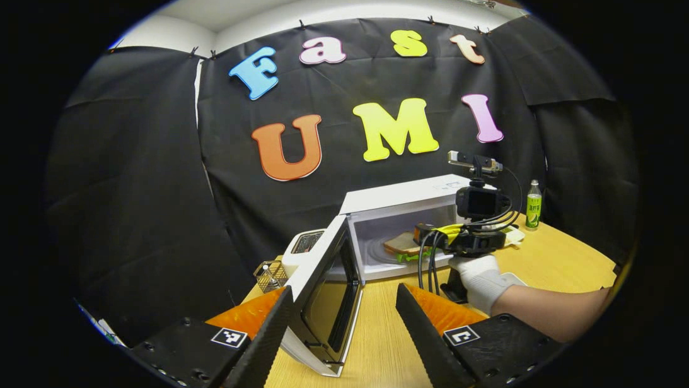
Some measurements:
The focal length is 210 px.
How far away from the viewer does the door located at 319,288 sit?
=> approximately 25.3 centimeters
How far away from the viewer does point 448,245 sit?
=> approximately 27.2 centimeters
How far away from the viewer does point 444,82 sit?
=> approximately 75.5 centimeters
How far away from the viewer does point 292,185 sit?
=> approximately 80.6 centimeters
